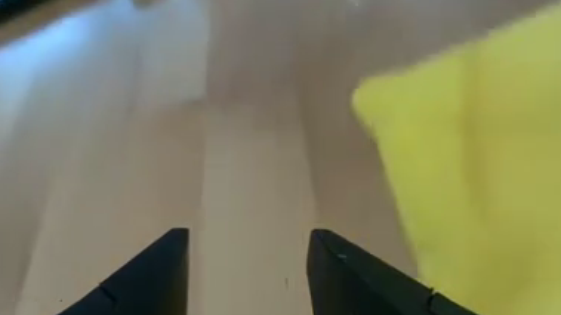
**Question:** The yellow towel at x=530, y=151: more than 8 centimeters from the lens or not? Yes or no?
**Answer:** yes

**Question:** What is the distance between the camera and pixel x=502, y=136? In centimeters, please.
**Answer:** 16.1

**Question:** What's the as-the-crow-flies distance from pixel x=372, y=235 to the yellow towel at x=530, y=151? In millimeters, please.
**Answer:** 54

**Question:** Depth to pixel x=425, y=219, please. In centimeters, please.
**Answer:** 15.9

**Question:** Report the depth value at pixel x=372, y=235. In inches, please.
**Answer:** 6.7

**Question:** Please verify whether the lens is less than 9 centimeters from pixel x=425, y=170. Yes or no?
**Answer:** no

